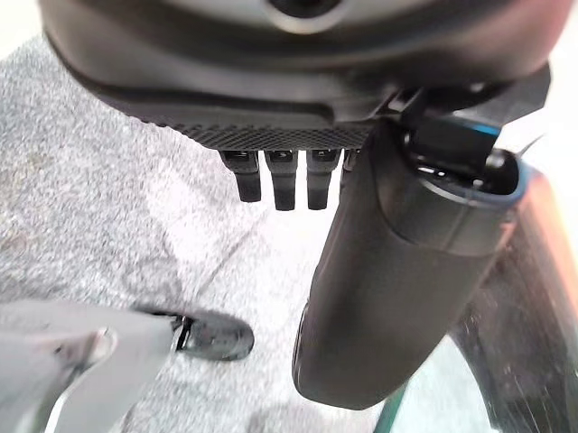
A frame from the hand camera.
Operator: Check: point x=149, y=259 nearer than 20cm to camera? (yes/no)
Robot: no
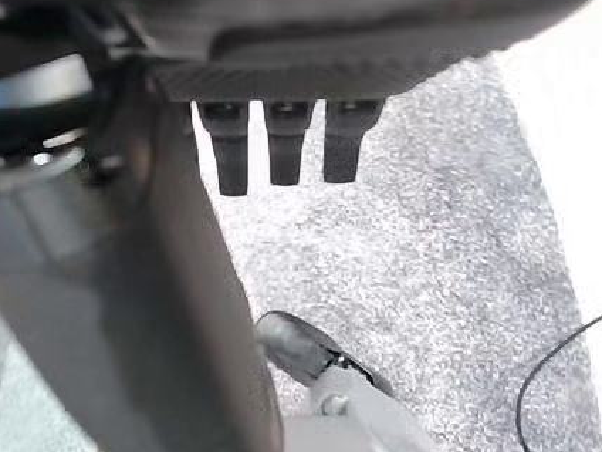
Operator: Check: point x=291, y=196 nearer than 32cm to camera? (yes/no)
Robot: no
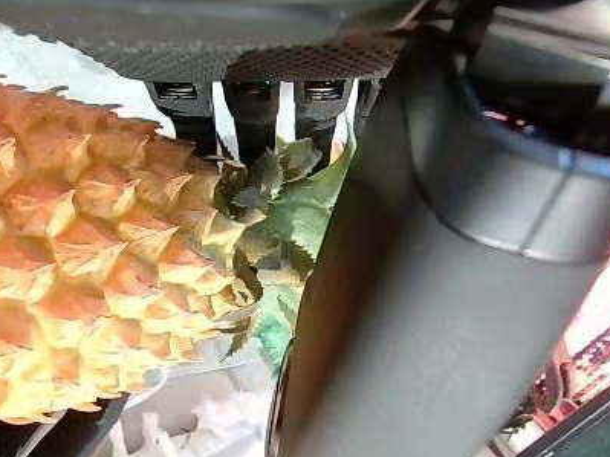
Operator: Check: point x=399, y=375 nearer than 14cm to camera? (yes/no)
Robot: yes
